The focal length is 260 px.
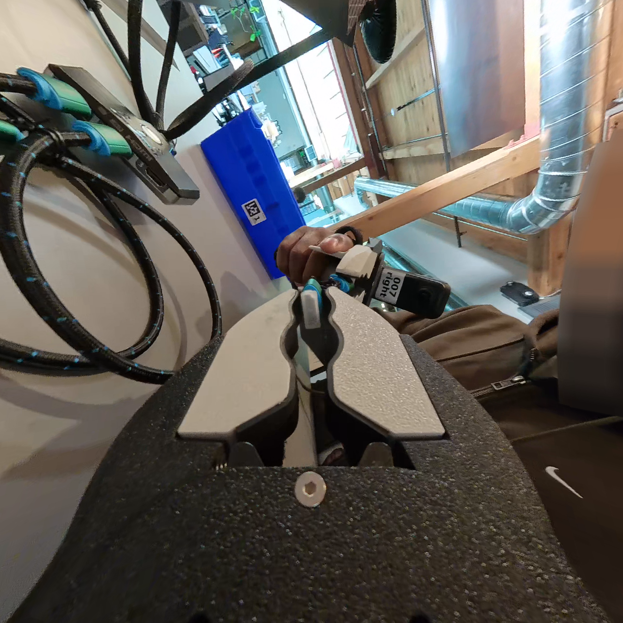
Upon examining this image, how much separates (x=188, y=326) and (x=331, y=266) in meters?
0.15

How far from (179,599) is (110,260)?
0.17 metres

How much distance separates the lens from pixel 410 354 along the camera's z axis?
3.40 inches

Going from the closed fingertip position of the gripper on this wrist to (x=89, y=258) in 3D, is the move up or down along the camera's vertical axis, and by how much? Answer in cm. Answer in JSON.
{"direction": "up", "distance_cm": 1.9}

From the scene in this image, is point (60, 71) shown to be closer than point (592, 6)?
Yes

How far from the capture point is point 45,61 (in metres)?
0.17

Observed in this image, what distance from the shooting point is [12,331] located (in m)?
0.10

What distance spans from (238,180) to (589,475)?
1.908ft

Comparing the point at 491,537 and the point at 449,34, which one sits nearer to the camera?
the point at 491,537

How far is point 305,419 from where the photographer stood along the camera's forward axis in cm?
38.8

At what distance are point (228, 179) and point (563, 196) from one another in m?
2.00

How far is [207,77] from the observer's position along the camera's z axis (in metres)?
2.44

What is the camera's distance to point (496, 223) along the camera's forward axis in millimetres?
2123

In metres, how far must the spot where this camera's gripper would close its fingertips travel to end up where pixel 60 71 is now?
0.19

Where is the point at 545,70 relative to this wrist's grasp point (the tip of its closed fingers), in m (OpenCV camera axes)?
(1.187, -1.213, 1.181)

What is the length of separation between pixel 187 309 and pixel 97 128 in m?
0.12

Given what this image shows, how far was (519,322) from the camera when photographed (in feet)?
1.37

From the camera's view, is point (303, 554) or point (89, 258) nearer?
point (303, 554)

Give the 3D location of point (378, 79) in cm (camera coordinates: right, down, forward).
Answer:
(116.0, -404.0, 454.8)

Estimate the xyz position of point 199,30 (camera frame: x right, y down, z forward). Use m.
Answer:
(-0.611, -1.529, 1.425)

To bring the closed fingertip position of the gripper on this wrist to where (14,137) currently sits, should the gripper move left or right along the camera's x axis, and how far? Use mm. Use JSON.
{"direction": "left", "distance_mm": 112}

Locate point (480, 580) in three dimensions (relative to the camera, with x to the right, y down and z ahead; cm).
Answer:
(2.5, 4.1, 4.0)

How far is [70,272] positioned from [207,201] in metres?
0.26

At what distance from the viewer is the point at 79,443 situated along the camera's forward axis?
0.10 metres

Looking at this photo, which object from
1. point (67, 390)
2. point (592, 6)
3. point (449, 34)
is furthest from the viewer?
point (449, 34)

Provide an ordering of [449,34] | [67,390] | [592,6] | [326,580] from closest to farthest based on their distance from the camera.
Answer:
[326,580] → [67,390] → [592,6] → [449,34]

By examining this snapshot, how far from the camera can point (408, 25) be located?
3547mm
